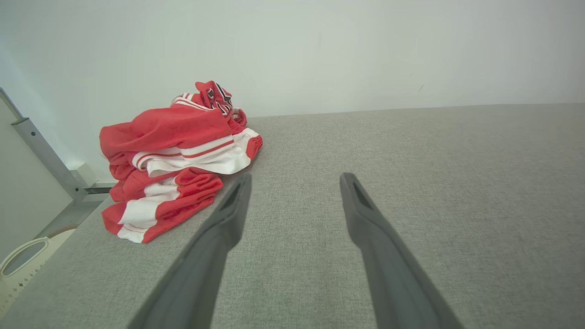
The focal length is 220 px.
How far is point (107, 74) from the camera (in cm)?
62.6
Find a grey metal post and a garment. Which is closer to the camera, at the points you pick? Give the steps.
Grey metal post: pixel (46, 156), depth ≈ 68.6 cm
Garment: pixel (178, 151), depth ≈ 26.0 cm
Depths: 26.0 < 68.6
Closer: garment
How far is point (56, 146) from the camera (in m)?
0.776
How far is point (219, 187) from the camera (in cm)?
26.8
